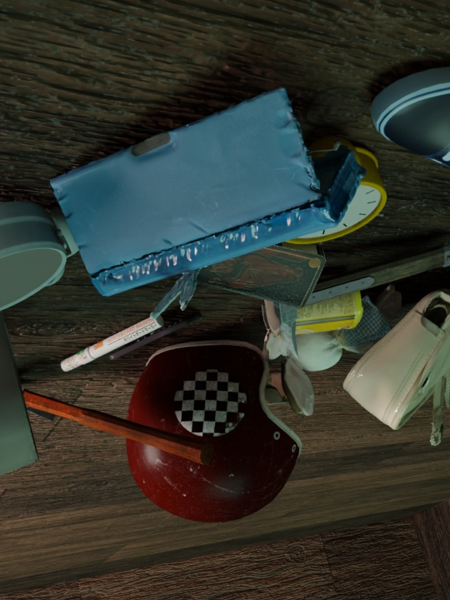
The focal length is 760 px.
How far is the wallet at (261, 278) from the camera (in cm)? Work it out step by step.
Opposite edges: (201, 269), (313, 291)
True size ≈ 11.4 cm
Apparent size = √((313 − 201)² + (291 − 269)²) = 114 px
Distance = focal length × true size / apparent size = 760 × 11.4 / 114 = 76.0 cm
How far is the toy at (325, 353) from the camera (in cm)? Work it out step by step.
Opposite edges: (261, 307), (401, 307)
True size ≈ 18.1 cm
Apparent size = 401 − 261 = 140 px
Distance = focal length × true size / apparent size = 760 × 18.1 / 140 = 98.3 cm
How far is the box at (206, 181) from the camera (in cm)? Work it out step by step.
Opposite edges: (80, 254), (349, 151)
True size ≈ 22.5 cm
Apparent size = √((349 − 80)² + (254 − 151)²) = 288 px
Distance = focal length × true size / apparent size = 760 × 22.5 / 288 = 59.4 cm
